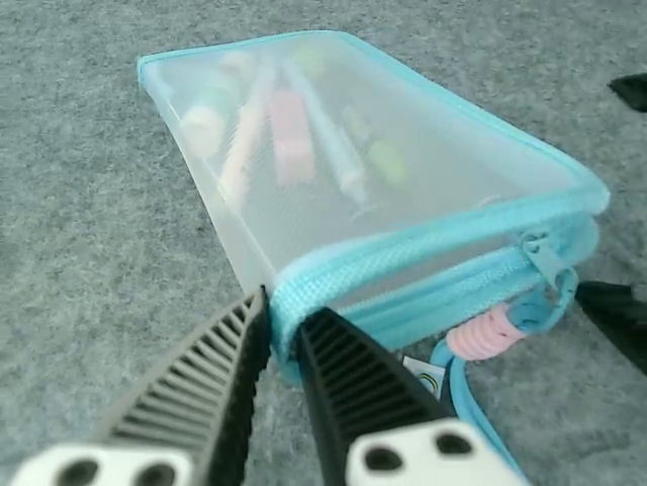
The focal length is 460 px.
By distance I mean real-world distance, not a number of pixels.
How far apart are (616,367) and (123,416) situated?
0.20 m

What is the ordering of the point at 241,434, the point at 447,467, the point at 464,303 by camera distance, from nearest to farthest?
1. the point at 447,467
2. the point at 241,434
3. the point at 464,303

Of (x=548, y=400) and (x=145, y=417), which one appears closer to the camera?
(x=145, y=417)

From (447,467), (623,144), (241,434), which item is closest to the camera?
(447,467)

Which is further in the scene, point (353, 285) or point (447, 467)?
point (353, 285)

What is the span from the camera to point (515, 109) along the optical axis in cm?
26.4

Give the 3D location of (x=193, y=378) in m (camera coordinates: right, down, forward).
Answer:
(-0.025, 0.028, 0.095)

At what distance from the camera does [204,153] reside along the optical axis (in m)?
0.20

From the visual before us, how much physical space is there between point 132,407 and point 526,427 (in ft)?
0.53

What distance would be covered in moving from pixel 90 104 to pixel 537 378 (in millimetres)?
260

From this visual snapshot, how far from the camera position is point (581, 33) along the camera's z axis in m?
0.29

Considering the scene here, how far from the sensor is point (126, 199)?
0.733ft

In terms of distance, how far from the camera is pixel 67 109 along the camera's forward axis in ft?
0.81

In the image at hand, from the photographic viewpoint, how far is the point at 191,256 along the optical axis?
21.1cm

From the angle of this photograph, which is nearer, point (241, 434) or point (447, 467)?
point (447, 467)

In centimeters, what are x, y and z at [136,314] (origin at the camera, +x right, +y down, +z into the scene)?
(-7.7, 3.0, 19.7)

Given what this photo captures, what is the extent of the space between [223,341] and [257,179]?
0.10m

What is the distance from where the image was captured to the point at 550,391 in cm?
19.3

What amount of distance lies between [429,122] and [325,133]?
0.173 ft

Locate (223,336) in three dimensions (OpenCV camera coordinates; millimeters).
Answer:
(-22, 22, 109)

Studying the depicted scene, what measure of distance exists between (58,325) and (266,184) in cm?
10.6

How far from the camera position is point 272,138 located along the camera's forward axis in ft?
0.71

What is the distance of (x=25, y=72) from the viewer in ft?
0.85
